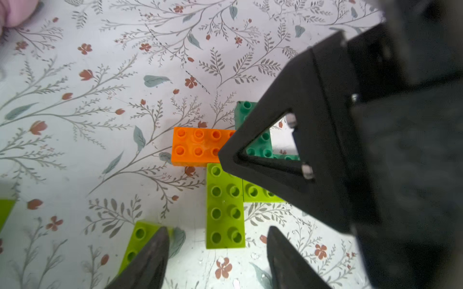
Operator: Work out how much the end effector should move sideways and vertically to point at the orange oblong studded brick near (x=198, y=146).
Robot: 21 millimeters left, then 17 millimeters up.
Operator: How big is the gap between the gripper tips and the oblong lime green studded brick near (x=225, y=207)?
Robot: 41 millimeters.
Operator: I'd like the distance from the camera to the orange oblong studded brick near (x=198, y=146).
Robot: 152 millimeters.
